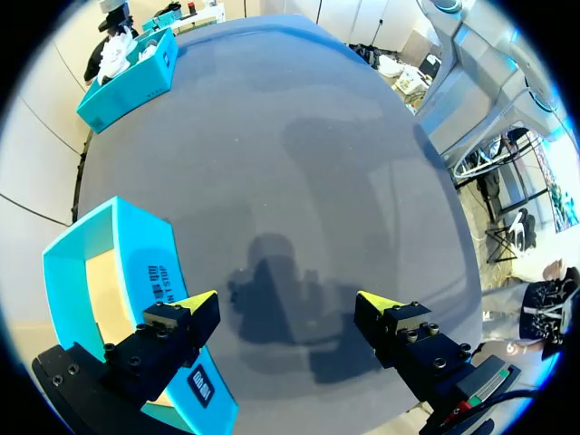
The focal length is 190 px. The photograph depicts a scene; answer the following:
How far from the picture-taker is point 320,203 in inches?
12.46

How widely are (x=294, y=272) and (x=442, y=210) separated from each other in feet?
1.192

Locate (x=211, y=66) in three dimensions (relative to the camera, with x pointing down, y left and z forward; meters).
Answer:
(-0.471, 0.232, 0.403)

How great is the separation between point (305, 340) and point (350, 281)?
4.72 inches

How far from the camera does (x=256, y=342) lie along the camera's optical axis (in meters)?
0.257

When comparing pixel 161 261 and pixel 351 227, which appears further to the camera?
pixel 351 227

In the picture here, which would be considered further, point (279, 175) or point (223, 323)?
point (279, 175)

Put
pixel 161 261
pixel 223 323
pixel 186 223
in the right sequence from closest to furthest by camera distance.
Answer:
pixel 161 261, pixel 223 323, pixel 186 223

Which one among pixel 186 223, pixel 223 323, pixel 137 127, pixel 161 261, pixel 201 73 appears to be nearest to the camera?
pixel 161 261

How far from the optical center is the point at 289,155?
1.098 ft

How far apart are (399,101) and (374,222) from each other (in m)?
0.403

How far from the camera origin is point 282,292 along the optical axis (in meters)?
0.279

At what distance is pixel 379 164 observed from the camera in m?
0.345

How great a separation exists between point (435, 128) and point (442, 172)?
0.390 m

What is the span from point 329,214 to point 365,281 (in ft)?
0.423

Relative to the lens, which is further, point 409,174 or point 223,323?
point 409,174

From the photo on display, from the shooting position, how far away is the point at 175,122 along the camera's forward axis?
0.343 m

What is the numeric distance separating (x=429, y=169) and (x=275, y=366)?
0.520m

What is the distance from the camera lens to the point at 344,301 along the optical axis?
28.1 cm

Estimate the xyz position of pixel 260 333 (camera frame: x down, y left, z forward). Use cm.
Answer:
(17.3, 4.3, 26.1)

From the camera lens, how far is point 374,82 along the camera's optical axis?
1.385 feet

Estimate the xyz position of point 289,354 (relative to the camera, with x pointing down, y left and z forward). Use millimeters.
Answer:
(213, -2, 255)

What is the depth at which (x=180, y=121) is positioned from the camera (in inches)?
13.52
